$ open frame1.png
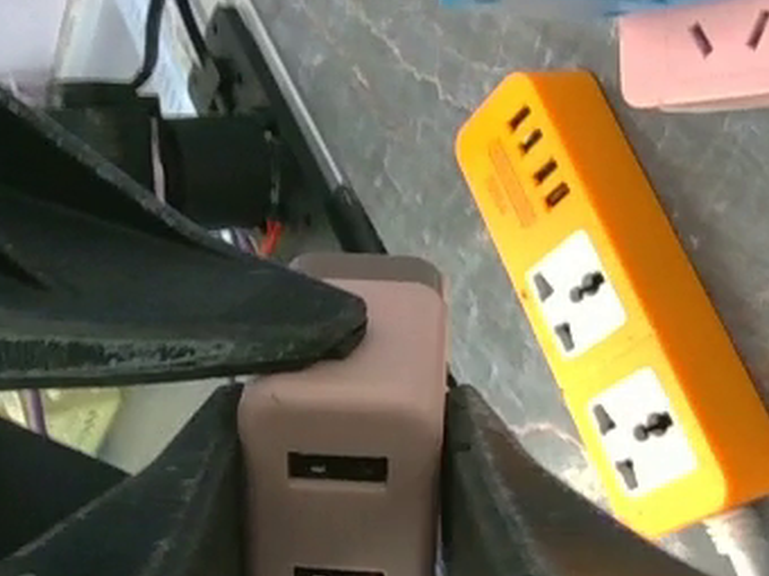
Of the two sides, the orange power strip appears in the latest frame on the right.
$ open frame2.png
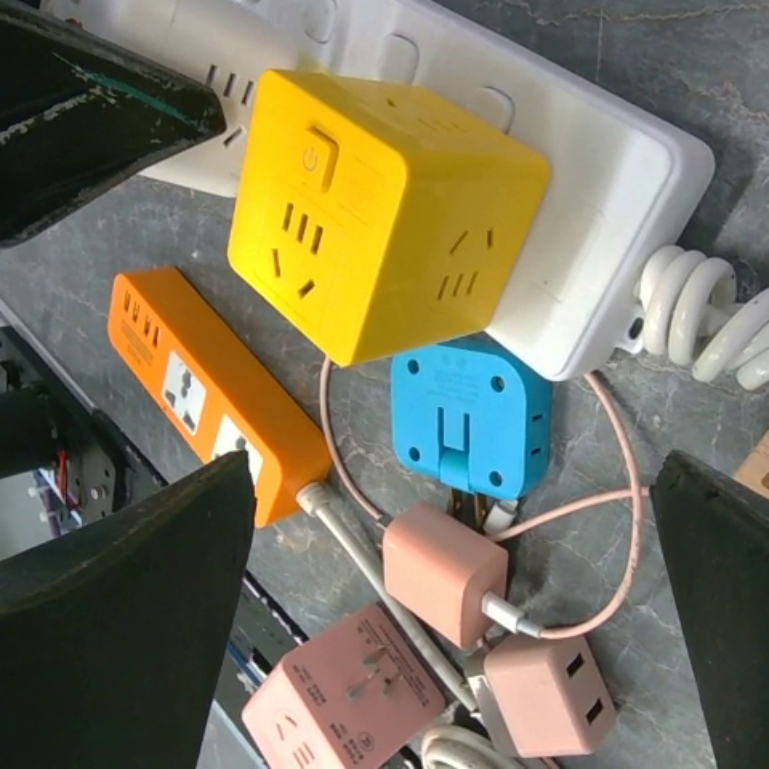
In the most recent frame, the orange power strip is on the left.
